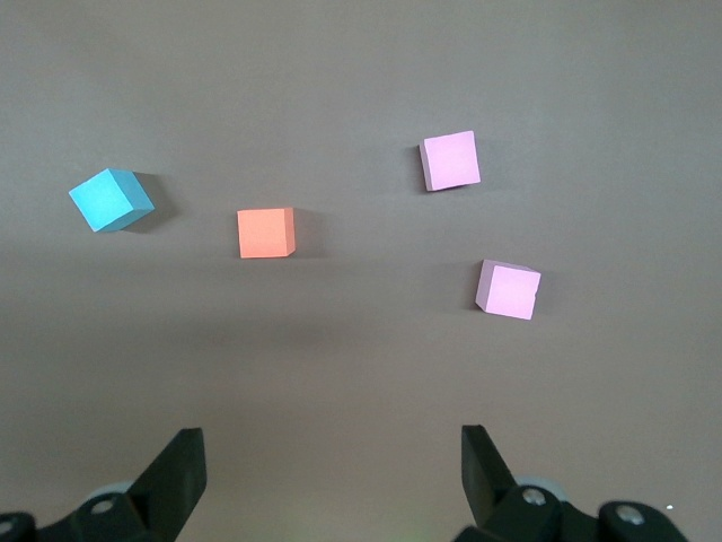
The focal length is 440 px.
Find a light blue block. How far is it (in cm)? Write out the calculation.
Location: (111, 200)
Endpoints: (84, 216), (139, 183)
Span in pixels = sqrt((139 - 84)**2 + (216 - 183)**2) = 64 px
Real span ~ 7.9 cm
Depth = focal length * real span / span in pixels = 440 * 7.9 / 64 = 54.3 cm
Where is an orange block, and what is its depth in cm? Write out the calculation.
Location: (266, 234)
Endpoints: (265, 209), (267, 256)
Span in pixels = sqrt((267 - 265)**2 + (256 - 209)**2) = 47 px
Real span ~ 5.9 cm
Depth = focal length * real span / span in pixels = 440 * 5.9 / 47 = 55.2 cm
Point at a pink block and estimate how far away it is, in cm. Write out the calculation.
Location: (508, 285)
Endpoints: (503, 314), (512, 264)
Span in pixels = sqrt((512 - 503)**2 + (314 - 264)**2) = 51 px
Real span ~ 6.4 cm
Depth = focal length * real span / span in pixels = 440 * 6.4 / 51 = 55.2 cm
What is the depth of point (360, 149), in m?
0.584
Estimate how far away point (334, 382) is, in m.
0.641
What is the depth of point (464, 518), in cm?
67.4
